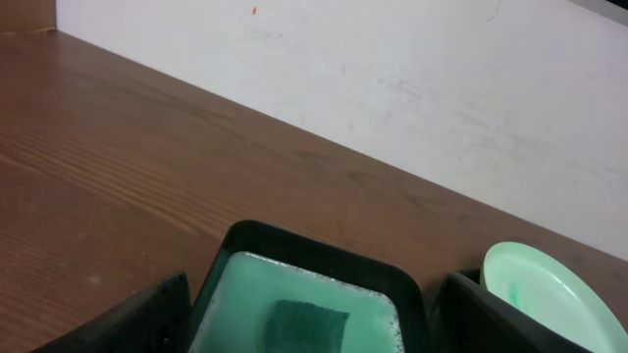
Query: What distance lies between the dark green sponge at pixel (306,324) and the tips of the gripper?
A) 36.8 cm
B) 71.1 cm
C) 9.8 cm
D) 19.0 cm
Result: D)
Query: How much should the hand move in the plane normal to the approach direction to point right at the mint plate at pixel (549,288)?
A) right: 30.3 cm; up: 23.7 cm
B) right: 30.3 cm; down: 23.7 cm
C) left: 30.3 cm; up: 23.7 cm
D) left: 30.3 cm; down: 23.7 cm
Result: B)
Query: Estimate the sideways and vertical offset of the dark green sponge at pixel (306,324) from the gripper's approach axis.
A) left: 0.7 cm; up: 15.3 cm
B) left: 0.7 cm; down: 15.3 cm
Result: B)
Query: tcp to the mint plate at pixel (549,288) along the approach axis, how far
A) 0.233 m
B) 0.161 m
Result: A)
